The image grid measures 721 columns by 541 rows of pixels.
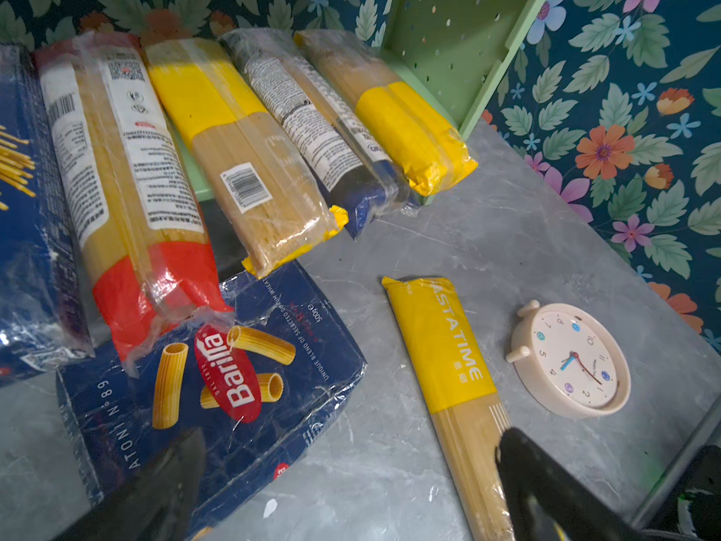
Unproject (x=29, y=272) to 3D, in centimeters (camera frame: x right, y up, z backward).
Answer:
(-17.2, -0.1, -15.3)

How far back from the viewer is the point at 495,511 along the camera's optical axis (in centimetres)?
26.5

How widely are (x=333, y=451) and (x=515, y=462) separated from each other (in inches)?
9.46

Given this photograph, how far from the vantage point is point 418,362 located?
13.13 inches

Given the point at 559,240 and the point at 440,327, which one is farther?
the point at 559,240

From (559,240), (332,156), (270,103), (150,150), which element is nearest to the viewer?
(150,150)

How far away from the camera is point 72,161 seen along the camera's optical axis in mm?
200

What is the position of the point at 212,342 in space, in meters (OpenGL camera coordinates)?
(-0.125, -0.057, -0.252)

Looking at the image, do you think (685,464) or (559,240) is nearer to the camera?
(685,464)

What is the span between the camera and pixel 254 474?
0.216 meters

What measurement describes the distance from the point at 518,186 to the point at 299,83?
440mm

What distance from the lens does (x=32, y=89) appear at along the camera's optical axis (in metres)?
0.230

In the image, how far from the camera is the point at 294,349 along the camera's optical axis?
0.878 ft

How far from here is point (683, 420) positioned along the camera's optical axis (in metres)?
0.386

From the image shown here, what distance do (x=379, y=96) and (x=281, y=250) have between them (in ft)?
0.666

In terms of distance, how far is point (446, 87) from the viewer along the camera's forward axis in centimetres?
38.2

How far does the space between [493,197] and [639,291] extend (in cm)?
26.2
